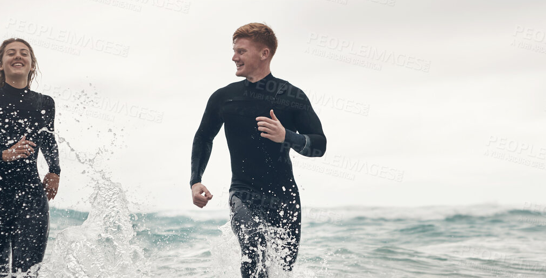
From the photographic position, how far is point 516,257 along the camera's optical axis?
1208cm

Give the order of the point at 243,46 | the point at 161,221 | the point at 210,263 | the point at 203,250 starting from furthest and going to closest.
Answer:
the point at 161,221 > the point at 203,250 > the point at 210,263 > the point at 243,46

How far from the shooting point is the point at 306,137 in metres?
5.54

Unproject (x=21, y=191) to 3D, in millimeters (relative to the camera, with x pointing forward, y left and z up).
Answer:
(5681, 1919, -412)

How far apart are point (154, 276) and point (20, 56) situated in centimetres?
480

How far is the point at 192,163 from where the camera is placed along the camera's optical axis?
19.2 ft

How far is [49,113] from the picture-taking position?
19.1 feet

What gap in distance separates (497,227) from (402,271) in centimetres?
950

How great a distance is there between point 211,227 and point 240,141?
10.2m

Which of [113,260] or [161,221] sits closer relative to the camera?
[113,260]

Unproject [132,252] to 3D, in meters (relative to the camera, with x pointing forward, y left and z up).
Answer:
(7.76, 1.49, -1.23)

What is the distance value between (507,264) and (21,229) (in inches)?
307

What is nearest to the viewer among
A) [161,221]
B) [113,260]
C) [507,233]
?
[113,260]

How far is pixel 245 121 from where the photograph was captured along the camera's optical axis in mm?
5695

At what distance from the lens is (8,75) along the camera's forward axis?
5.76 m

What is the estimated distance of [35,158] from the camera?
577 cm

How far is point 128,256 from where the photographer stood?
7.67 meters

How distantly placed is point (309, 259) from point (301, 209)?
218 inches

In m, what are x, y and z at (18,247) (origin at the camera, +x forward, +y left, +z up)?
(5.74, 1.97, -0.85)

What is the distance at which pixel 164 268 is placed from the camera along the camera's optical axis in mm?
10703

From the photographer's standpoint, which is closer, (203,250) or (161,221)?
(203,250)

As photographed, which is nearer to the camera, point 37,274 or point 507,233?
point 37,274

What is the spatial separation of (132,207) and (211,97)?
1832 millimetres
